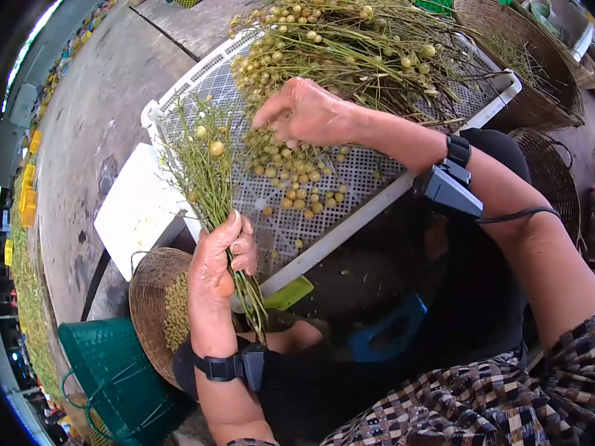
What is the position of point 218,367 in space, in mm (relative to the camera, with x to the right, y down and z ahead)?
(-105, 185, 240)

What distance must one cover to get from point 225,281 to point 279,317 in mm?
453

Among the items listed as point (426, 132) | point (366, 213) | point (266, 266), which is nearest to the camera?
point (426, 132)

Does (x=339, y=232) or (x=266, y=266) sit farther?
(x=266, y=266)

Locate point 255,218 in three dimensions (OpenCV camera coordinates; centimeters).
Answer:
(-8.0, -0.9, 42.9)

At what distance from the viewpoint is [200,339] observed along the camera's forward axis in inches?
9.72

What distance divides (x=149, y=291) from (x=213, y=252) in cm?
77.3

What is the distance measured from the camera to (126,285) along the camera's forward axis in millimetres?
691

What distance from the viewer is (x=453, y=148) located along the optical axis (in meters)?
0.17

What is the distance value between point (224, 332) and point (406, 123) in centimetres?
31.9

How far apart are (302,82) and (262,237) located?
28.3 cm

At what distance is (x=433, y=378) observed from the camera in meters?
0.19

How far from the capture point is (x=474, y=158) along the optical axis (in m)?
0.16

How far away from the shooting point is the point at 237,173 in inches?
17.52

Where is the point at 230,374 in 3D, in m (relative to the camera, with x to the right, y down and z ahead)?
(-0.093, 0.200, 0.247)

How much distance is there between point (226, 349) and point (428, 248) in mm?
564

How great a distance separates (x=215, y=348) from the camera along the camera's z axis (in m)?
0.25

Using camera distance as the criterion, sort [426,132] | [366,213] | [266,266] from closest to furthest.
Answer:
1. [426,132]
2. [366,213]
3. [266,266]

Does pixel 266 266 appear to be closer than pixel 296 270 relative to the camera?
No

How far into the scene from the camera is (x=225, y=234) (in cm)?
26.0

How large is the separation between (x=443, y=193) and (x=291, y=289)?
0.62 m

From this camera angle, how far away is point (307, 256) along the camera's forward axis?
355 millimetres
